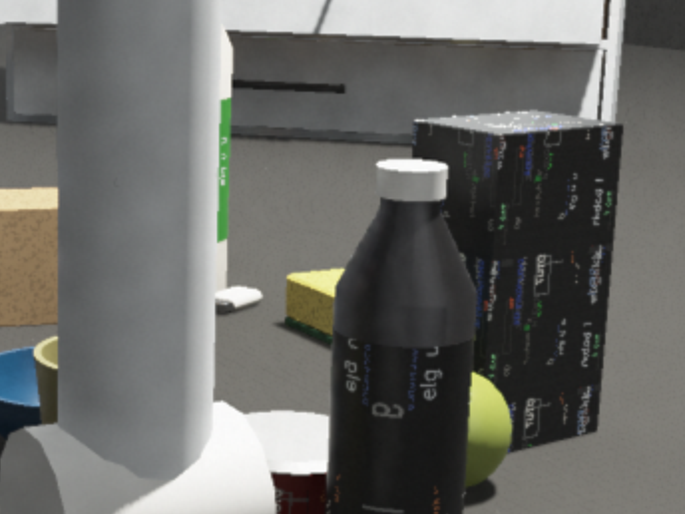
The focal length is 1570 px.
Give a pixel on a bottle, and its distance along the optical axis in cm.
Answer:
[401, 389], 67.7 cm

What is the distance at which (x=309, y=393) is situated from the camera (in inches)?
38.10

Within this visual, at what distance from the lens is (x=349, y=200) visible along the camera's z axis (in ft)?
5.372

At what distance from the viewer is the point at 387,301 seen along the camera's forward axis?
2.200 feet

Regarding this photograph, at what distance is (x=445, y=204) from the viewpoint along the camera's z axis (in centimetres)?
86.1

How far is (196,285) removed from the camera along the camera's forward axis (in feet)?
1.442

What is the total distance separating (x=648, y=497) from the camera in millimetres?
821

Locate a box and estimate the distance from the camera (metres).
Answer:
(534, 256), 0.859 metres

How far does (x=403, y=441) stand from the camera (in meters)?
0.681

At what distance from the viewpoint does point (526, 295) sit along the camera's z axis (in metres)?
0.861
